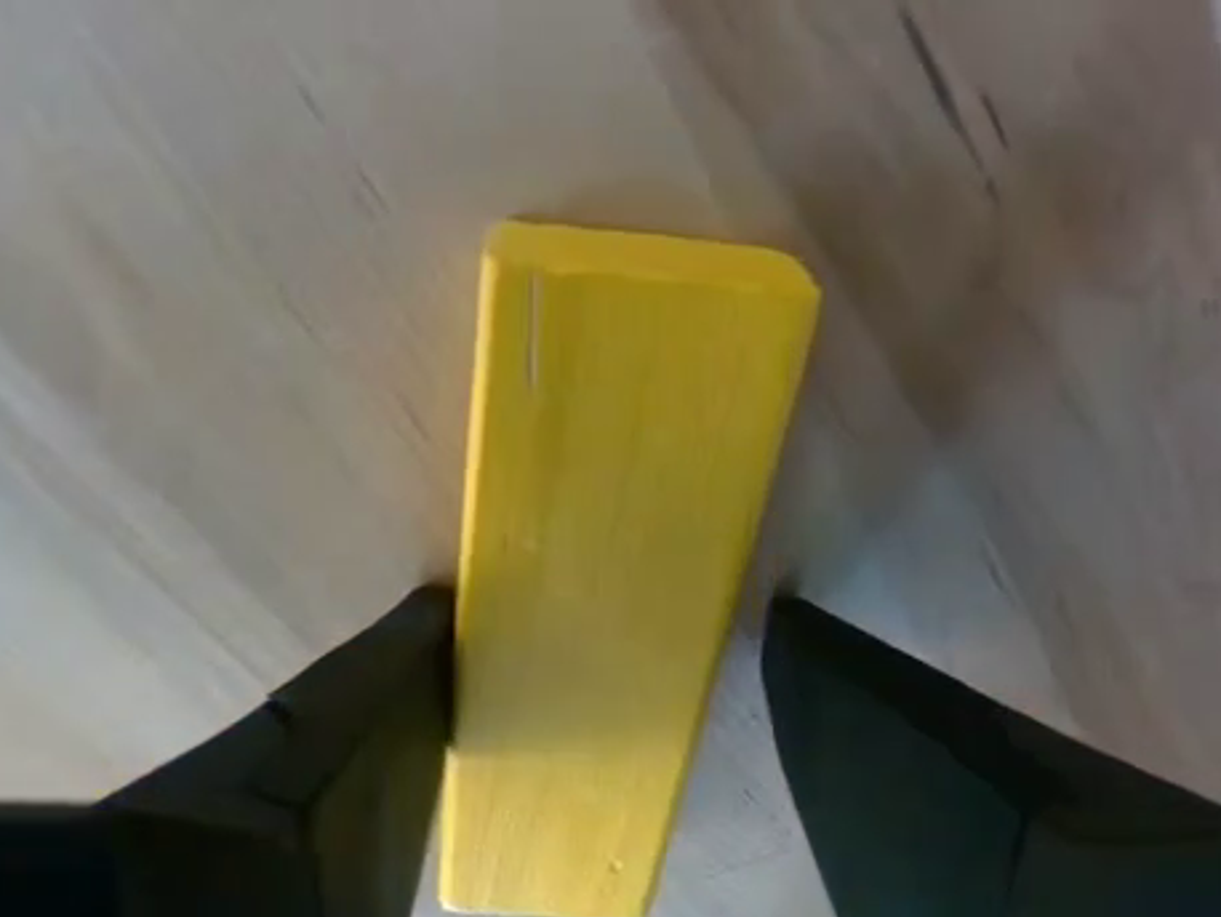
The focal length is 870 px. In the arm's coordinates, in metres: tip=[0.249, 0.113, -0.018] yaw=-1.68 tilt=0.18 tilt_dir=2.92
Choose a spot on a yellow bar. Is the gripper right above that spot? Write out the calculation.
Yellow bar: pixel (617, 571)
Spot straight below the gripper: (624, 638)
Error right in the picture ≈ -0.002 m
Error up in the picture ≈ 0.022 m
Picture right, in the arm's axes = (cos(yaw), sin(yaw)) = (cos(-1.68), sin(-1.68)) = (-0.109, -0.994)
Picture up, in the arm's axes = (-sin(yaw), cos(yaw)) = (0.994, -0.109)
Move = error right × picture right + error up × picture up = -0.002 × (-0.109, -0.994) + 0.022 × (0.994, -0.109) = (0.022, 0.000) m
New position = tip + move = (0.249, 0.113) + (0.022, 0.000) = (0.271, 0.113) m
Length of the move = √(0.022² + 0.000²) = 0.022 m
Lined up (within 0.02 m)? 0.022 ≥ 0.02, so no
